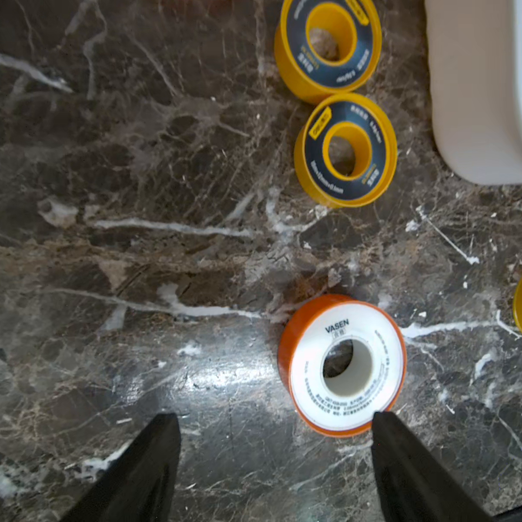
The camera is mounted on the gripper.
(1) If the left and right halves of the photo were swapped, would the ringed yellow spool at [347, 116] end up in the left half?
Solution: Yes.
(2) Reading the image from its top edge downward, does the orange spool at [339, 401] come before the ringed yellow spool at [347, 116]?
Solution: No.
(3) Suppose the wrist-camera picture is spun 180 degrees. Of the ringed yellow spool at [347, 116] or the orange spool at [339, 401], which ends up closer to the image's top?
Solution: The orange spool.
